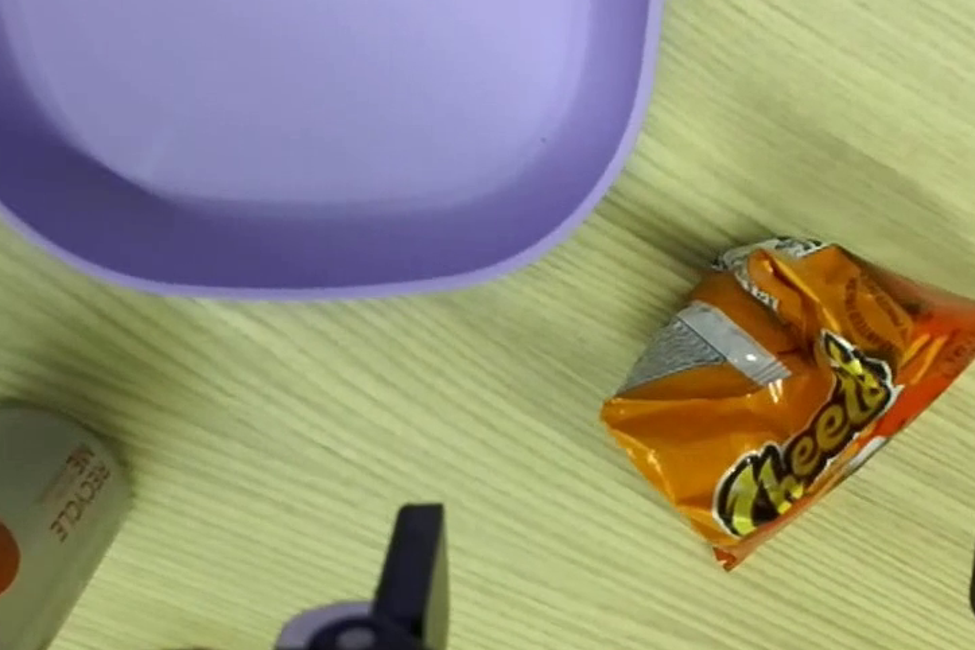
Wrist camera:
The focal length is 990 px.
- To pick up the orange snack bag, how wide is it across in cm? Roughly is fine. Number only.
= 8
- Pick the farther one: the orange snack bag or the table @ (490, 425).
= table
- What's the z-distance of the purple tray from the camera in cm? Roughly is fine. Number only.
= 27
